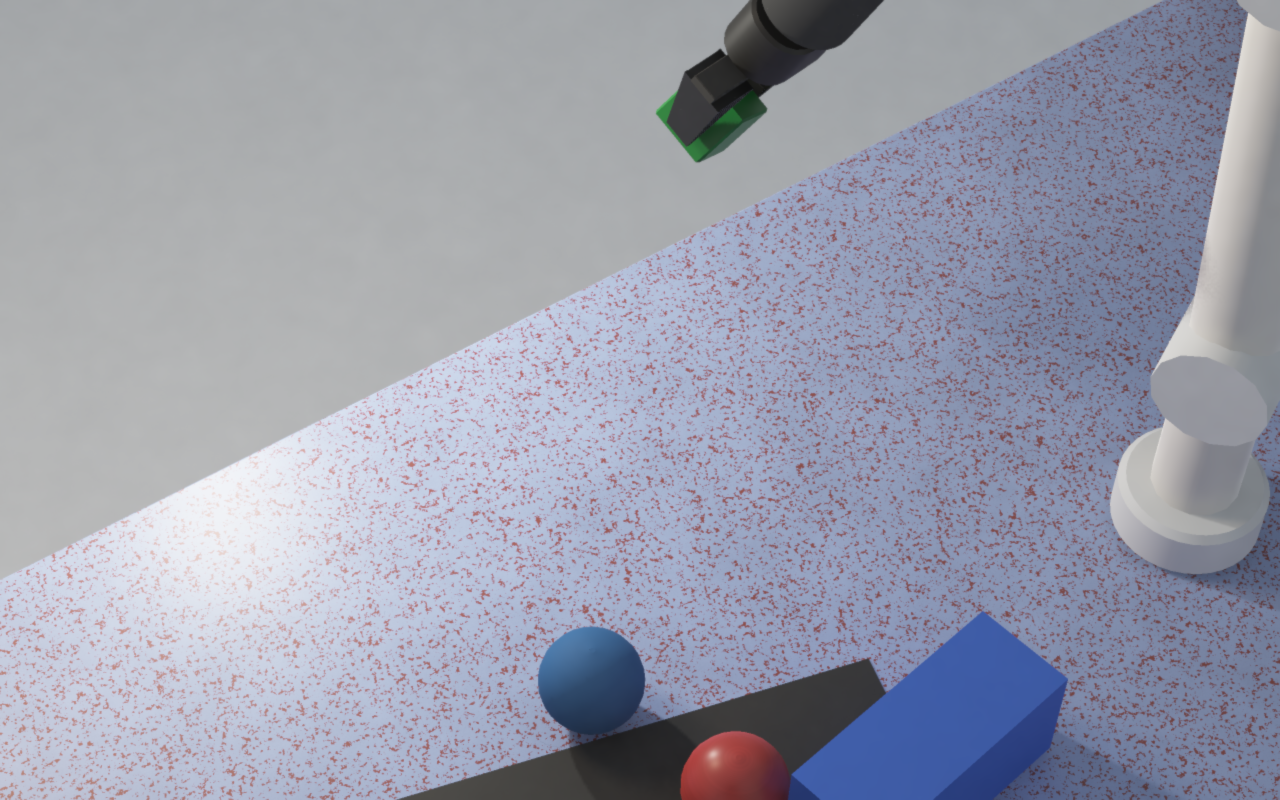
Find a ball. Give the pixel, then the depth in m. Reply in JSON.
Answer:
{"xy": [591, 680], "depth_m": 1.474}

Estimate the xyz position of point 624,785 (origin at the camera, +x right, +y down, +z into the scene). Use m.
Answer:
(-0.008, 0.202, 1.495)

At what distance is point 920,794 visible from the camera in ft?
4.66

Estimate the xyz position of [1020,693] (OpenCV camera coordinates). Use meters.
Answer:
(0.195, 0.151, 1.460)

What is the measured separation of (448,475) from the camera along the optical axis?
1.62 meters

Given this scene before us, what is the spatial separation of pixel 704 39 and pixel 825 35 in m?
1.29

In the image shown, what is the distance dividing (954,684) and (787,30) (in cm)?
34.6

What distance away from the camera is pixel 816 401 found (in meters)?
1.67

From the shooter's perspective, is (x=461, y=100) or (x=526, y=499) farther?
(x=461, y=100)

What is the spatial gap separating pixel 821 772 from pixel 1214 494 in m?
0.29

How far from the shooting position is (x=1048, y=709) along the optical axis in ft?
4.83

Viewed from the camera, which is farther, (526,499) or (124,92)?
(124,92)

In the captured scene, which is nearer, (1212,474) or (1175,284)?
(1212,474)

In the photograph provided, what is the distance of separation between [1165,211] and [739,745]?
51.6 cm

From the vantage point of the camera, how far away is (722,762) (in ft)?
4.73

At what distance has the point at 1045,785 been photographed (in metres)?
1.50

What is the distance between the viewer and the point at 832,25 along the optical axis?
4.740 ft

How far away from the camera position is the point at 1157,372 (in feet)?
4.89
